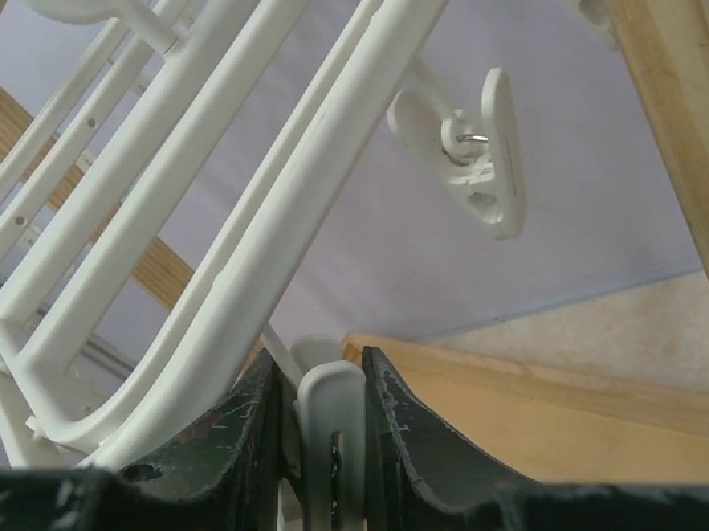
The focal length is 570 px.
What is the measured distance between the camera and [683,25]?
109mm

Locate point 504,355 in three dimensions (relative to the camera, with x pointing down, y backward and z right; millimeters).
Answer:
(101, -645, 168)

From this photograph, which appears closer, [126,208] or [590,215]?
[126,208]

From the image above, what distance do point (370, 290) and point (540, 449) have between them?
0.922 ft

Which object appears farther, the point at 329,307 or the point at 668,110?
the point at 329,307

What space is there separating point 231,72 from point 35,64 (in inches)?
18.58

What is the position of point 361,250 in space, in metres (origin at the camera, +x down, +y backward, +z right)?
(-0.017, -0.680, 0.007)

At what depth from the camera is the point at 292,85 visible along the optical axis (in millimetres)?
528

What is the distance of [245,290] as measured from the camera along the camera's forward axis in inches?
4.55

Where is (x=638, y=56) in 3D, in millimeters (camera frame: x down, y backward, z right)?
(-43, -119, 58)

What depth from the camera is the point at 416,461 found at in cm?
7.7

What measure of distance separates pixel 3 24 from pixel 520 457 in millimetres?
640

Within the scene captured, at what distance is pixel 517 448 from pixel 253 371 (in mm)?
501

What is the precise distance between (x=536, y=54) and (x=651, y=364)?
0.989 ft

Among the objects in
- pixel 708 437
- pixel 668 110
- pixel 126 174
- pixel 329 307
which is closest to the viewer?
pixel 668 110

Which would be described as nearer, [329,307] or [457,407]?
[457,407]

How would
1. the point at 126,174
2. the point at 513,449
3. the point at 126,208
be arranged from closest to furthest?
the point at 126,208 < the point at 126,174 < the point at 513,449

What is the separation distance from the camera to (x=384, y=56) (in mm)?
132

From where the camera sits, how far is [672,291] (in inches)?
22.40

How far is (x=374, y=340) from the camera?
71.7 cm

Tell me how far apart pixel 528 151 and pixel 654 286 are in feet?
0.661

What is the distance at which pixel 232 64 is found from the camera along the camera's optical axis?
0.201m

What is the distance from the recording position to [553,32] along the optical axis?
17.55 inches
